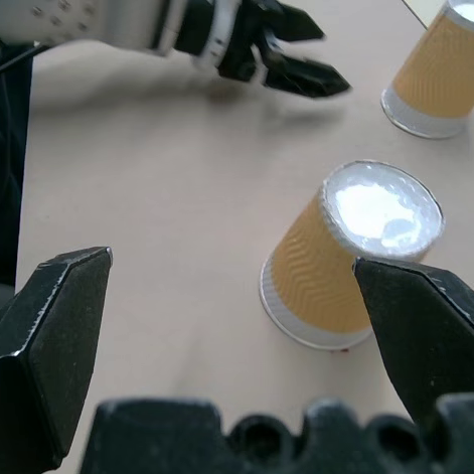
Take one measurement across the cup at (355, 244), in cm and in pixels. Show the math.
Actual size ≈ 10.3 cm
Opposite edges: (291, 336), (406, 173)
Size in pixels = √((406 - 291)² + (336 - 173)²) = 199 px
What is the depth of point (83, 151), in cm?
28.9
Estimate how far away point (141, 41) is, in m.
0.28
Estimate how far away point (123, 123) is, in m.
0.31
